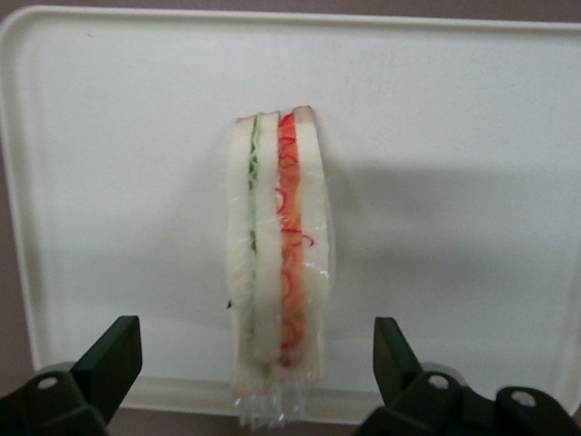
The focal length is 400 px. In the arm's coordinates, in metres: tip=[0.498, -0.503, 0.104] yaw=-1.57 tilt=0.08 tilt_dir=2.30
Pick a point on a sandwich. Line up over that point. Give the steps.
Sandwich: at (278, 242)
Where the gripper would land: (262, 313)
Offset right in the picture ≈ 0.005 m
Offset up in the picture ≈ 0.024 m
Picture right, in the arm's axes = (cos(yaw), sin(yaw)) = (cos(-1.57), sin(-1.57)) = (0.001, -1.000)
Picture up, in the arm's axes = (-sin(yaw), cos(yaw)) = (1.000, 0.001)
Move = offset right × picture right + offset up × picture up = 0.005 × (0.001, -1.000) + 0.024 × (1.000, 0.001) = (0.024, -0.005) m
Target = tip + move = (0.498, -0.503) + (0.024, -0.005) = (0.522, -0.508) m
Distance to move = √(0.024² + (-0.005)²) = 0.025 m
Lined up before moving (within 0.02 m)? 0.025 ≥ 0.02, so no
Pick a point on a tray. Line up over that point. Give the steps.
Tray: at (115, 99)
Where the gripper would land: (262, 313)
Offset right in the picture ≈ -0.100 m
Offset up in the picture ≈ 0.093 m
Picture right, in the arm's axes = (cos(yaw), sin(yaw)) = (cos(-1.57), sin(-1.57)) = (0.001, -1.000)
Picture up, in the arm's axes = (-sin(yaw), cos(yaw)) = (1.000, 0.001)
Move = offset right × picture right + offset up × picture up = -0.100 × (0.001, -1.000) + 0.093 × (1.000, 0.001) = (0.093, 0.100) m
Target = tip + move = (0.498, -0.503) + (0.093, 0.100) = (0.591, -0.403) m
Distance to move = √(0.093² + 0.100²) = 0.137 m
Lined up before moving (within 0.02 m)? 0.137 ≥ 0.02, so no
